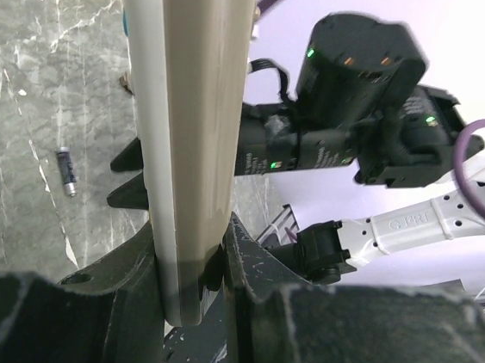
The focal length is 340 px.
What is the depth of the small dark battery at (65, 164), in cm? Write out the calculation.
Real span ≈ 4.5 cm
Endpoints: (61, 147), (73, 196)
Span in the image = sqrt((73 - 61)^2 + (196 - 147)^2) = 50 px
Distance from the camera = focal length * real span / span in the image = 340 * 4.5 / 50 = 30.6 cm
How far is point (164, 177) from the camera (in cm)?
7.3
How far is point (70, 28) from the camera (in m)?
0.358
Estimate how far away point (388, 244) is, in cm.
45.3
